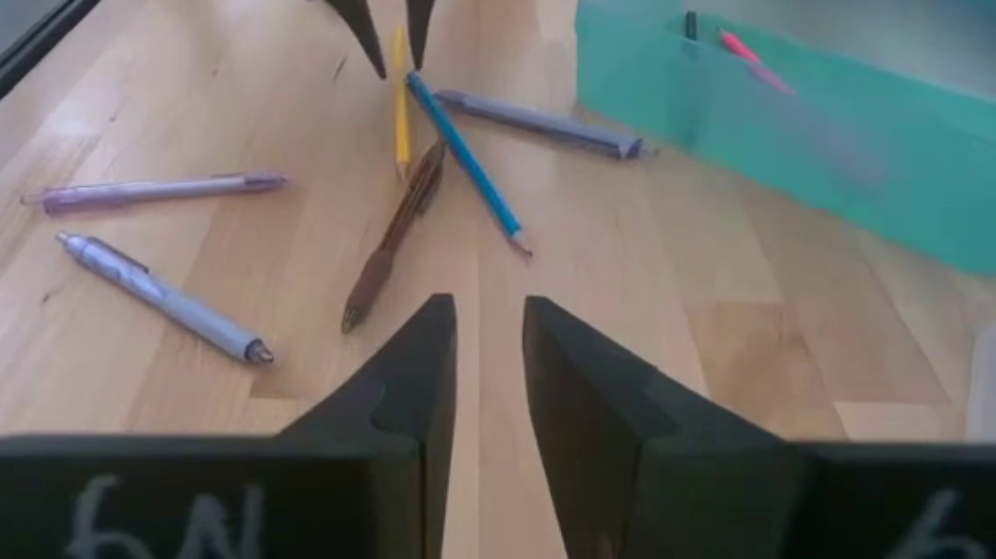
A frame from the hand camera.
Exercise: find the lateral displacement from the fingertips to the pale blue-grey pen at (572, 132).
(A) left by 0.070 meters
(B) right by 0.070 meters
B
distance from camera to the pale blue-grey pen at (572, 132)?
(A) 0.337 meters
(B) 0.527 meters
A
